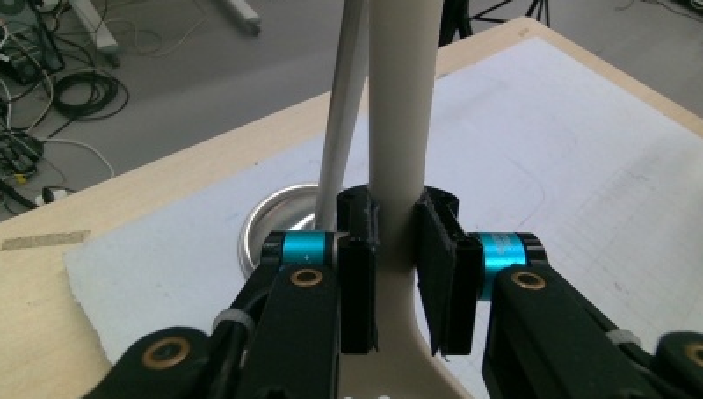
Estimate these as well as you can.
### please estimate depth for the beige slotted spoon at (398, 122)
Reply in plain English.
From where the picture was taken, the beige slotted spoon at (398, 122) is about 8.9 centimeters away.

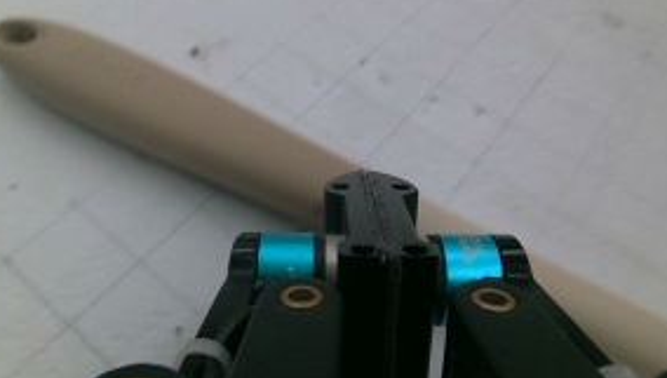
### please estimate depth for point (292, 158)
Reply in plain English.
From where the picture was taken, point (292, 158) is about 10.6 centimeters away.

